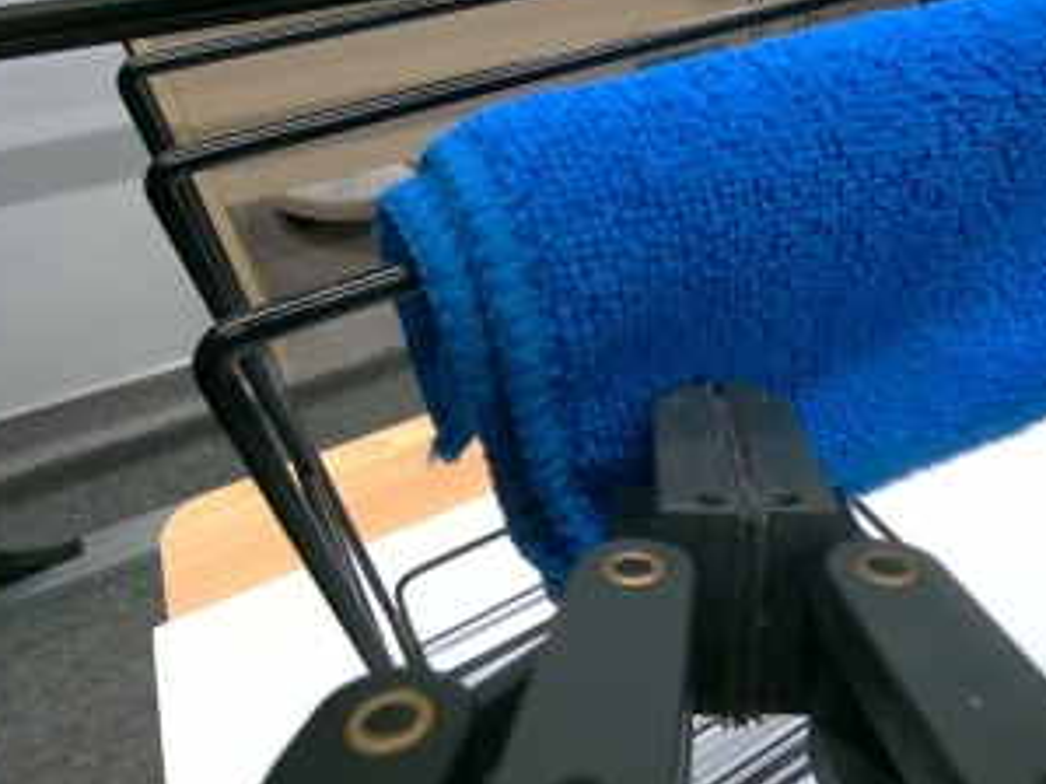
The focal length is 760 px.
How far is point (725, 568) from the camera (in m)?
0.08
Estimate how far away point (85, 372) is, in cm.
123.6
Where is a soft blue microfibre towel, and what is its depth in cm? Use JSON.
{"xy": [911, 218], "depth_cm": 12.5}
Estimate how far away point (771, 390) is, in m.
0.11
